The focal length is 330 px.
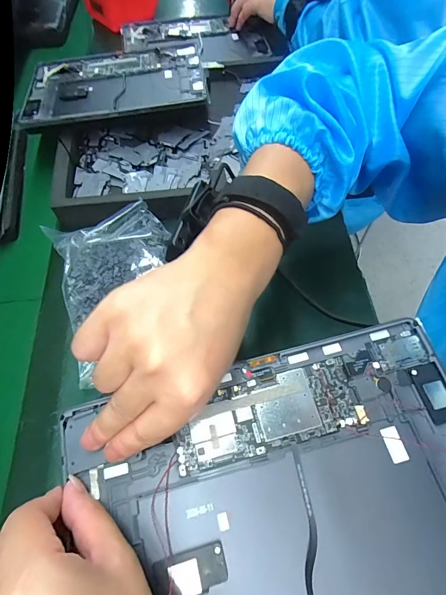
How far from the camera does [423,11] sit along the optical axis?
39.3 cm

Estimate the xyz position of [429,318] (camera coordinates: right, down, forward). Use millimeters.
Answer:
(161, 17, 254)

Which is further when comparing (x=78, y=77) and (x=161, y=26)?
(x=161, y=26)

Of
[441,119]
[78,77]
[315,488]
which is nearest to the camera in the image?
[315,488]

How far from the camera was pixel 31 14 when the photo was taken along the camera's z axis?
66.1 centimetres

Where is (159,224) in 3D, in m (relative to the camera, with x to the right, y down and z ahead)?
(-0.080, -0.093, 0.415)

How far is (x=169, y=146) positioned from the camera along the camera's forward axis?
47.6cm

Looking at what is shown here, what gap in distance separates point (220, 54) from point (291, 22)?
12.2 cm

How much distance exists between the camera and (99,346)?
0.166 metres

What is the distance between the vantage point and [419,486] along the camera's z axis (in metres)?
0.196

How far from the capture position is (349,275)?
0.399 metres

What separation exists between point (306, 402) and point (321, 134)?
7.13 inches

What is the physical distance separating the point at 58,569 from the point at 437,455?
0.211 meters

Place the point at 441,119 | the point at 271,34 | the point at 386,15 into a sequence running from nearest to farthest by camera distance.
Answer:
1. the point at 441,119
2. the point at 386,15
3. the point at 271,34

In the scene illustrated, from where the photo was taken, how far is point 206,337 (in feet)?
0.544

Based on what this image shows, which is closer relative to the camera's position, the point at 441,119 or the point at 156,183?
the point at 441,119

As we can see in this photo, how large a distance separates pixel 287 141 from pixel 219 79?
40.7 centimetres

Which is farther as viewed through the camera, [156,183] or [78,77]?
[78,77]

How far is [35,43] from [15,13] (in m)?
0.088

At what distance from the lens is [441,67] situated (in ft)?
0.701

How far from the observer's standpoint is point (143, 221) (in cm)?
41.5

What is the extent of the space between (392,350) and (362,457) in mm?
74

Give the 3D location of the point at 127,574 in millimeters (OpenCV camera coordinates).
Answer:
(-45, 131, 154)
